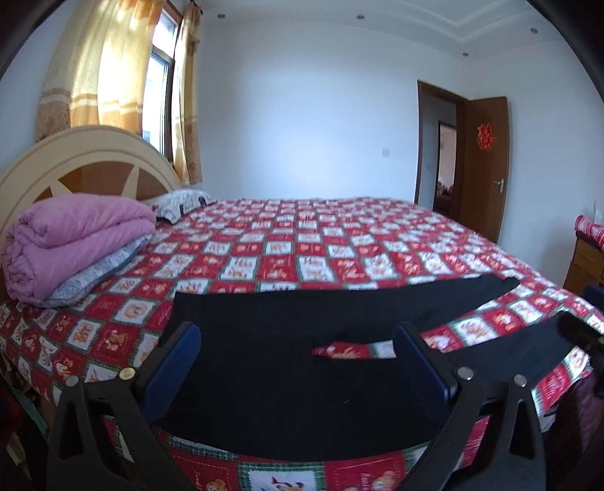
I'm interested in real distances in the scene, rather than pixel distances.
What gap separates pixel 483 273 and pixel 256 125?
2.390 meters

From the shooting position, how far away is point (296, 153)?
231.0 centimetres

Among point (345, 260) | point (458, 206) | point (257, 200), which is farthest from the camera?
point (458, 206)

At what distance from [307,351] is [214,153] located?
247.7cm

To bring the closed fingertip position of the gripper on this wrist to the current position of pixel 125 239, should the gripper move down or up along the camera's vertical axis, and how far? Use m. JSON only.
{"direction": "up", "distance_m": 0.093}

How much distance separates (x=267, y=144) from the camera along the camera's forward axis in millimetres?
2252

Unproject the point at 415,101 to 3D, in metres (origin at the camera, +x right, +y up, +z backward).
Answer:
(1.453, 1.891, -2.040)

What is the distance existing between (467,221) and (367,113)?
189.4cm

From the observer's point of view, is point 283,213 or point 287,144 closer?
point 283,213

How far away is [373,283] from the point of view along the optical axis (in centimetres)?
53.7

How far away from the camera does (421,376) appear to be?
0.247ft

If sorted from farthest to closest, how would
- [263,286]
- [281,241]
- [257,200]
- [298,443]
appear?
[257,200]
[281,241]
[263,286]
[298,443]

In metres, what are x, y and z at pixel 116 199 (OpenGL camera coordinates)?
(-0.583, 0.191, -0.572)

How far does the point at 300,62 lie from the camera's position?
6.093ft

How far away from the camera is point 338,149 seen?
2.308 metres

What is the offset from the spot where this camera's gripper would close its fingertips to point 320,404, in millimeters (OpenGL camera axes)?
(32, -145, -110)

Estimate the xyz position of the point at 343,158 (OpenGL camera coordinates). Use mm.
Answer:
(533, 1091, -2351)

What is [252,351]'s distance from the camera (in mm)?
309

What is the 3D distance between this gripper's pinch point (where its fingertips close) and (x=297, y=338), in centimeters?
23.0

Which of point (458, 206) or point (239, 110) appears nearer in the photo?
point (239, 110)

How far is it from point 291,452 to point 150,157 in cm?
160.5

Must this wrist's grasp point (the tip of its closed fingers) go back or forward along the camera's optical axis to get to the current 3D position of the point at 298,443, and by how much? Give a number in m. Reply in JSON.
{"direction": "forward", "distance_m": 0.065}

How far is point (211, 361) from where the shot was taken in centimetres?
28.7

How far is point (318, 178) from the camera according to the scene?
95.89 inches

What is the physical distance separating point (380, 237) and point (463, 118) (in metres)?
2.989

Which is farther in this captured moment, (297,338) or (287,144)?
(287,144)

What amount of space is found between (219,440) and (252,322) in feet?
0.678
